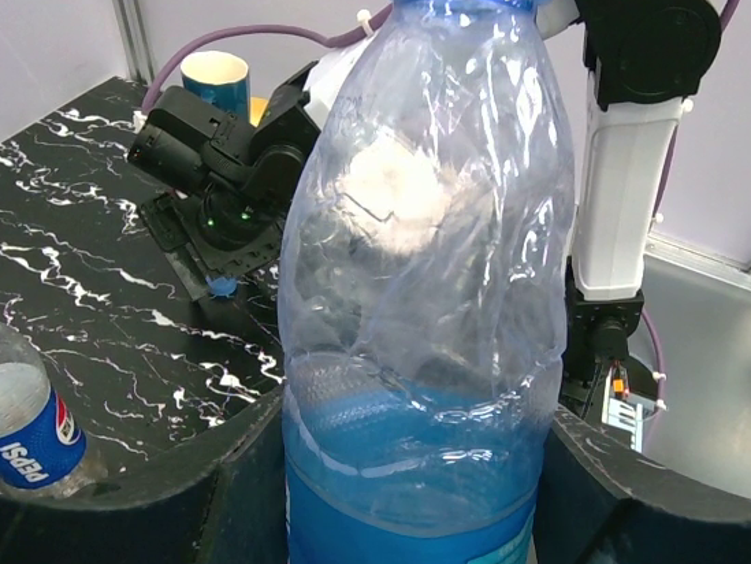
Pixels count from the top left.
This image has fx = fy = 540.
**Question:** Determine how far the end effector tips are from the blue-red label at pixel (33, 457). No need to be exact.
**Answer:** 34 centimeters

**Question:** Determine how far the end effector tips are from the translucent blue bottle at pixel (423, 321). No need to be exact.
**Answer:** 6 centimeters

